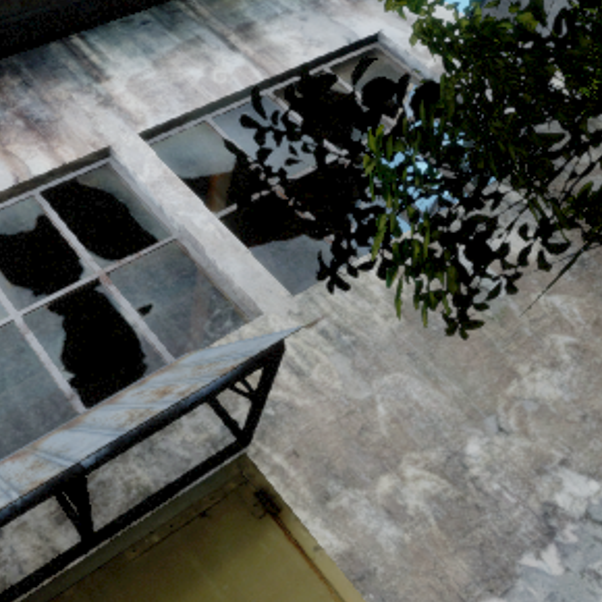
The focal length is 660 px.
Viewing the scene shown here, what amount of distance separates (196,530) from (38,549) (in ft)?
3.85

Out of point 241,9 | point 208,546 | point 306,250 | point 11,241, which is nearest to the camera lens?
point 208,546

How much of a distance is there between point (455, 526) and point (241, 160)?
3.23 meters

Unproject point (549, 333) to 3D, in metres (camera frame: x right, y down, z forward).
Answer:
(2.24, 0.34, 6.74)

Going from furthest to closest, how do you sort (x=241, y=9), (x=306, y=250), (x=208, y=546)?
(x=306, y=250) > (x=241, y=9) > (x=208, y=546)

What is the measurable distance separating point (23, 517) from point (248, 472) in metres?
1.76

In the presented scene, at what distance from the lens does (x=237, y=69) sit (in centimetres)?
826

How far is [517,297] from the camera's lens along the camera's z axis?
6934 mm

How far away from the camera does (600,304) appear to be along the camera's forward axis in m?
7.11

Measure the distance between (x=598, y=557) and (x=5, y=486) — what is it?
4.50 m

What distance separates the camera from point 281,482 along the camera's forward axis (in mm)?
5214

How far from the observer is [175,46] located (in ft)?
27.3

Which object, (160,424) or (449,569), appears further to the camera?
(449,569)

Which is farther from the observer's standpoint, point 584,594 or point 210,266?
point 210,266

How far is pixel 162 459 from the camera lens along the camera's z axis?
16.7ft

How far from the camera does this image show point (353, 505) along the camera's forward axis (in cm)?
524

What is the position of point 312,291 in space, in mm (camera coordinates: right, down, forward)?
(68, -69, 6451)

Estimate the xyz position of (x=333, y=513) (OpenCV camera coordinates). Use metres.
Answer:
(0.23, 1.66, 5.16)

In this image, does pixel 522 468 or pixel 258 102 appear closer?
pixel 258 102

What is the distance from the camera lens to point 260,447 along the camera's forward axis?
5.36m

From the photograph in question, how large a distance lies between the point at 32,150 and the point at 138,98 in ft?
4.71

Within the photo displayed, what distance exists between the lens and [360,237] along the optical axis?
478cm

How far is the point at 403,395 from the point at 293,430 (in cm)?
106
